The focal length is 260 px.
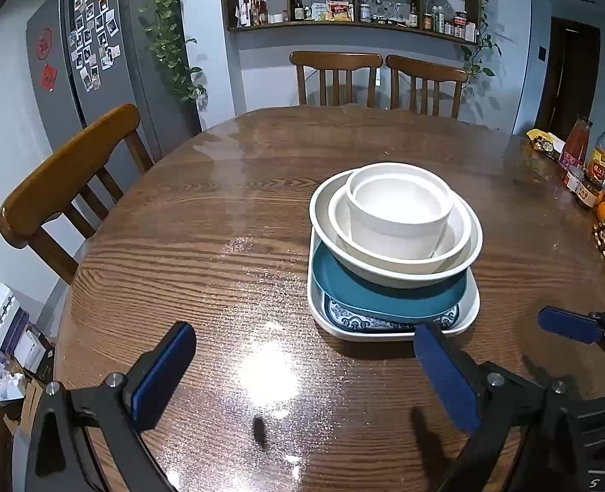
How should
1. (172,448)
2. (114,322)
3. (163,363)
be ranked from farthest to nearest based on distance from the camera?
(114,322), (172,448), (163,363)

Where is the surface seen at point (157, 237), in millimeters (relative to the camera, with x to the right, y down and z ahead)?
(-182, -11, 292)

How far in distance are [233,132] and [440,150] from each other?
0.44 m

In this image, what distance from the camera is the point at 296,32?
1037 millimetres

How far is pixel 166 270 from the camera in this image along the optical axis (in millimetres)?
253

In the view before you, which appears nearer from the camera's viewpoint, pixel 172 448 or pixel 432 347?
pixel 432 347

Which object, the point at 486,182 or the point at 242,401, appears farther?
the point at 486,182

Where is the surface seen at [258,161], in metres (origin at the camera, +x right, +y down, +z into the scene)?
(-0.072, -0.138, 0.410)

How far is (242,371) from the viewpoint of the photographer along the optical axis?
17.8cm

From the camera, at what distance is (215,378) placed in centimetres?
17.3

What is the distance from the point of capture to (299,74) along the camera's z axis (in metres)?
1.06

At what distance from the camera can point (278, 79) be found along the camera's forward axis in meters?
1.26

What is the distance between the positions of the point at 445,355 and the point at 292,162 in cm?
37.3

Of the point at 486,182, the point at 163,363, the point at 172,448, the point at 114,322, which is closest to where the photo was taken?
the point at 163,363

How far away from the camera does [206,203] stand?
33.6cm

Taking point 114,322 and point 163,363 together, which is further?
point 114,322

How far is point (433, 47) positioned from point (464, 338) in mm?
1488

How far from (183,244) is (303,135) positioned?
327mm

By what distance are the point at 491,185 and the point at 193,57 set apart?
1.44 m

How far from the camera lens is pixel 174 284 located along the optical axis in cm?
24.0

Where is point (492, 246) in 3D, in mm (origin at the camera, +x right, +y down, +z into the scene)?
(228, 0, 254)

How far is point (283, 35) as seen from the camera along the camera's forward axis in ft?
3.46

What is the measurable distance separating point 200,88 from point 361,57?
84.7cm
